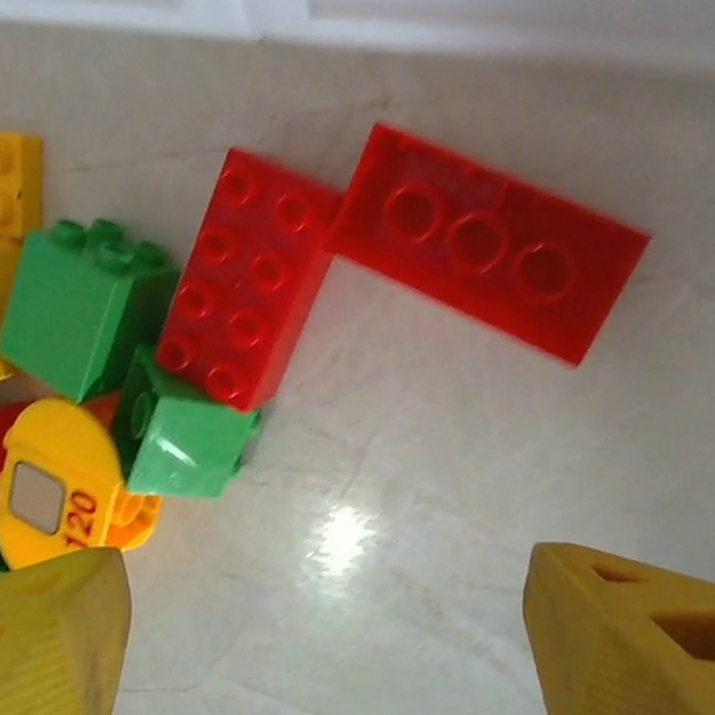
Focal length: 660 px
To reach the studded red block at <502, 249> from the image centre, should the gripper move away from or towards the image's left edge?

Away from

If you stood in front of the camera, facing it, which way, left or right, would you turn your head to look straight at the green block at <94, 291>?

Right

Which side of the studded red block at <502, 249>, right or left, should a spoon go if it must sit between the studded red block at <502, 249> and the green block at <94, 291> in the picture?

Left

